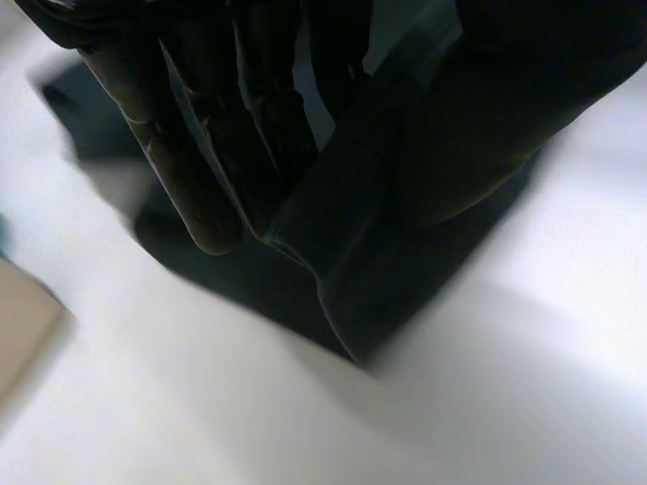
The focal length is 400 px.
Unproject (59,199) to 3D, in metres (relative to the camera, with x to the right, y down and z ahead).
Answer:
(-0.223, -0.039, 0.330)

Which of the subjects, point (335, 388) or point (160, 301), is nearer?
point (335, 388)

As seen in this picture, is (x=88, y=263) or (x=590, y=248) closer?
(x=590, y=248)

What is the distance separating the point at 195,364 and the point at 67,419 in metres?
0.08

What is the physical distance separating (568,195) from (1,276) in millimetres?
327

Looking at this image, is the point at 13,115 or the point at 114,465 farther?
the point at 13,115

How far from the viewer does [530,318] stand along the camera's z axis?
167 millimetres

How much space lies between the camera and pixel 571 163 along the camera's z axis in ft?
0.64

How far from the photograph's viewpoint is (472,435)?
0.502 feet

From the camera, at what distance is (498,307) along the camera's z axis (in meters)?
0.17

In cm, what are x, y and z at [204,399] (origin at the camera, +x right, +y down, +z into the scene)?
(-5.9, 7.6, 19.4)

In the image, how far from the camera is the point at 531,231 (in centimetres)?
18.4

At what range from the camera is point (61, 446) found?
8.02 inches

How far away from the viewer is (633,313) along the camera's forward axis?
6.21 inches

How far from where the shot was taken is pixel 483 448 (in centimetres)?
15.0

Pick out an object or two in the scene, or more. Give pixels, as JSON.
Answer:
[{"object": "dark cloth", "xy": [370, 288]}]

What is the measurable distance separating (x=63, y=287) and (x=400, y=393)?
238mm

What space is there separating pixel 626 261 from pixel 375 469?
0.14 metres
